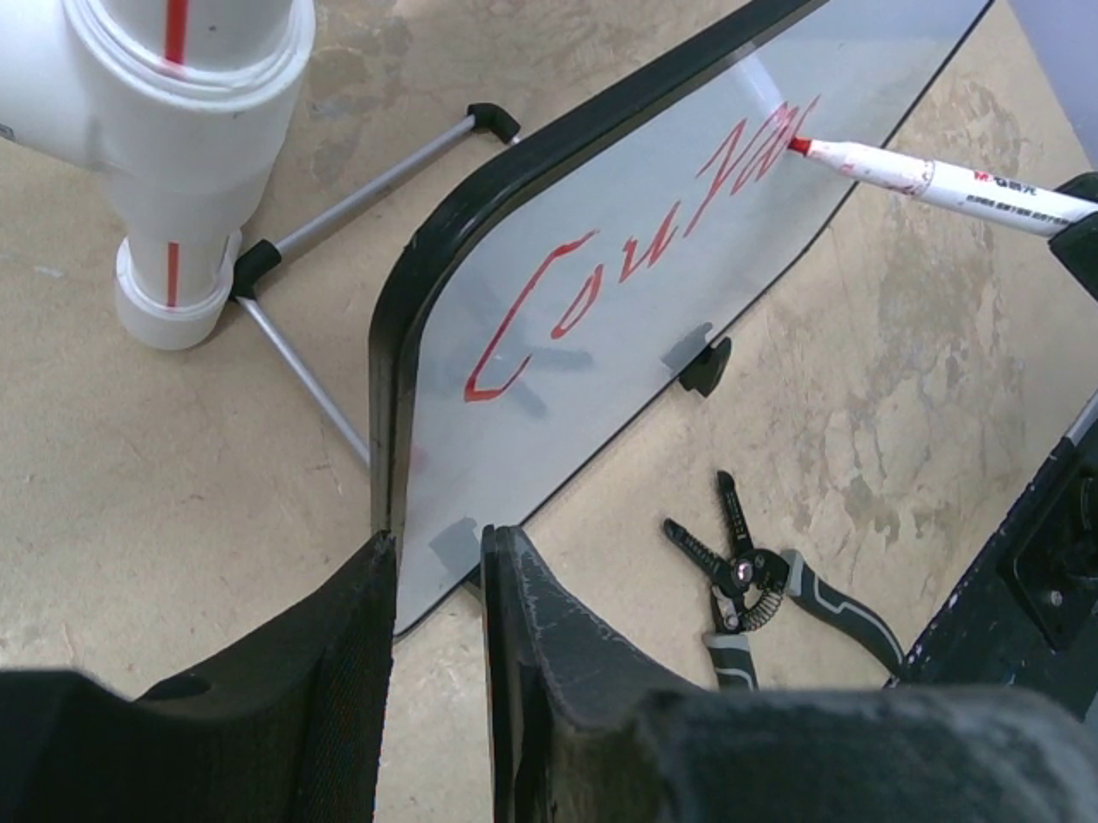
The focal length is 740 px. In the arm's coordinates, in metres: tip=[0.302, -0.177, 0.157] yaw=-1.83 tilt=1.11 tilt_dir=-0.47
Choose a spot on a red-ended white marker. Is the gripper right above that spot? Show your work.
Red-ended white marker: at (961, 189)
Spot straight below the gripper: (316, 558)
Offset right in the image ≈ 0.115 m
Offset up in the image ≈ 0.083 m
Image right, in the arm's axes = (cos(yaw), sin(yaw)) = (cos(-1.83), sin(-1.83)) = (-0.256, -0.967)
Image up, in the arm's axes = (-sin(yaw), cos(yaw)) = (0.967, -0.256)
Move = offset right × image right + offset up × image up = 0.115 × (-0.256, -0.967) + 0.083 × (0.967, -0.256) = (0.051, -0.132) m
Target = tip + move = (0.302, -0.177) + (0.051, -0.132) = (0.353, -0.309) m
Distance to move = √(0.051² + (-0.132)²) = 0.142 m
Lined up (within 0.02 m)? 0.142 ≥ 0.02, so no
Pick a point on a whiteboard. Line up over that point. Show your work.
Whiteboard: at (597, 252)
Spot straight below the gripper: (316, 558)
Offset right in the image ≈ 0.013 m
Offset up in the image ≈ 0.049 m
Image right, in the arm's axes = (cos(yaw), sin(yaw)) = (cos(-1.83), sin(-1.83)) = (-0.256, -0.967)
Image up, in the arm's axes = (-sin(yaw), cos(yaw)) = (0.967, -0.256)
Move = offset right × image right + offset up × image up = 0.013 × (-0.256, -0.967) + 0.049 × (0.967, -0.256) = (0.044, -0.025) m
Target = tip + move = (0.302, -0.177) + (0.044, -0.025) = (0.346, -0.202) m
Distance to move = √(0.044² + (-0.025)²) = 0.051 m
Lined up to begin with (within 0.02 m)? 0.051 ≥ 0.02, so no
